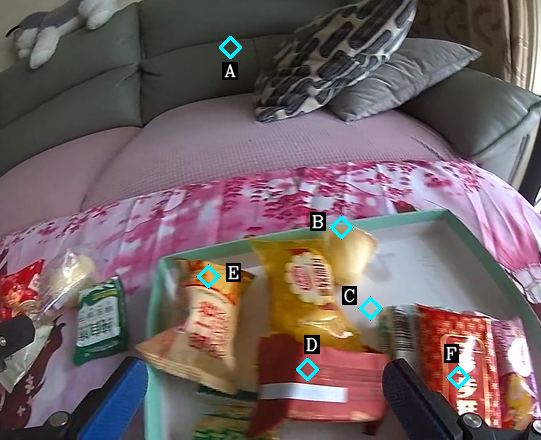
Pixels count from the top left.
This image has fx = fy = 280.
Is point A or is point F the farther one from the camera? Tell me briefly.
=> Comparing point A with point F, the object at greater depth is point A.
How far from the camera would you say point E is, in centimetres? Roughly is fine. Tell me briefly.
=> Seen from the camera, point E lies at a depth of 18cm.
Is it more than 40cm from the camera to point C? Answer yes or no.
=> no
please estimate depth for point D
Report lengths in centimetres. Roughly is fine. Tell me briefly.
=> Looking through the camera, point D is about 12cm away.
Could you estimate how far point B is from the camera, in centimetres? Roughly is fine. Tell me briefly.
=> In this image, the depth of point B is roughly 22cm.
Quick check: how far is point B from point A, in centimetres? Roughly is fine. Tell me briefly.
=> From point B to point A it is 85cm.
